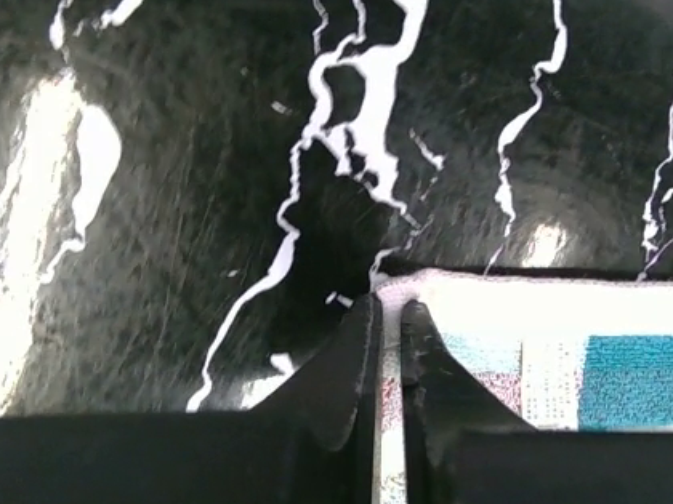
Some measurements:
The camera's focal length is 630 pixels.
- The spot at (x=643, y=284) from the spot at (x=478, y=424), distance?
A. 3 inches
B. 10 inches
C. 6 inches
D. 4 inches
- D
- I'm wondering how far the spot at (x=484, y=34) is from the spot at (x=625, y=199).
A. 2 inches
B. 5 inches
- A
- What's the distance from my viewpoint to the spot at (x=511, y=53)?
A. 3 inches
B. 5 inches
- B
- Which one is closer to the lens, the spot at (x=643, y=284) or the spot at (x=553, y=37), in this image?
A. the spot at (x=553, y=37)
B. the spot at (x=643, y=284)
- A
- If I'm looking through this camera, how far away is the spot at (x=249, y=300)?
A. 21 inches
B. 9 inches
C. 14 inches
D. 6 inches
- D
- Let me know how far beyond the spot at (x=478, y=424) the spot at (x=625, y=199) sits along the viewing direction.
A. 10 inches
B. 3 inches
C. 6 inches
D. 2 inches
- B
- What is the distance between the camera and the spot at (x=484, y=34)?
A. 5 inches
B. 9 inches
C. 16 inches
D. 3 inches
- A
